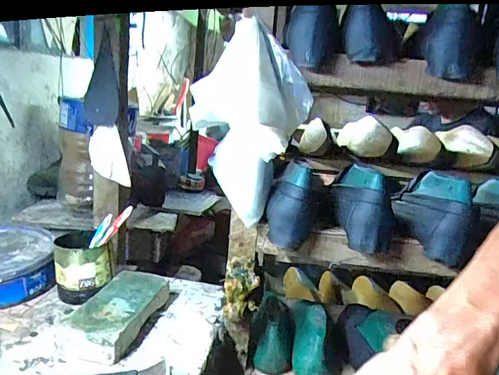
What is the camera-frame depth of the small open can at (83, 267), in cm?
71.2
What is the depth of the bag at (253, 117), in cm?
61.9
